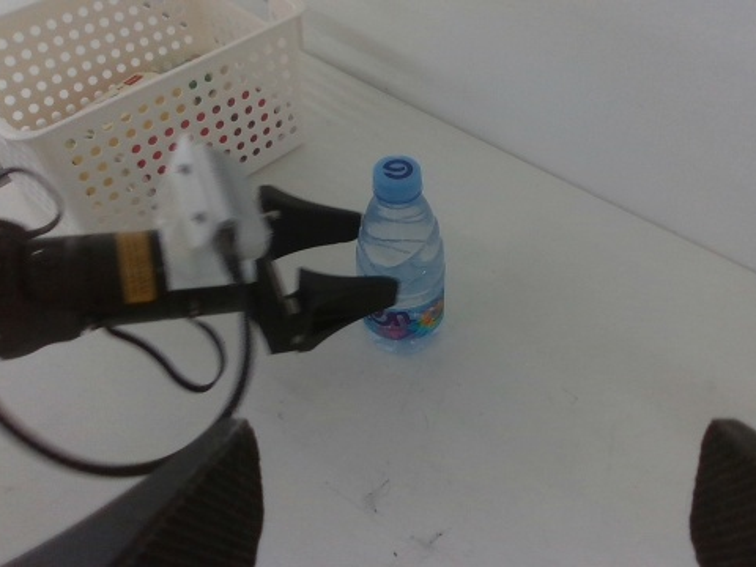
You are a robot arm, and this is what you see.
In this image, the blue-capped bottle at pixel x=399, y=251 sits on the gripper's left.
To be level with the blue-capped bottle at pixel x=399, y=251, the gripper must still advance 14.1 inches.
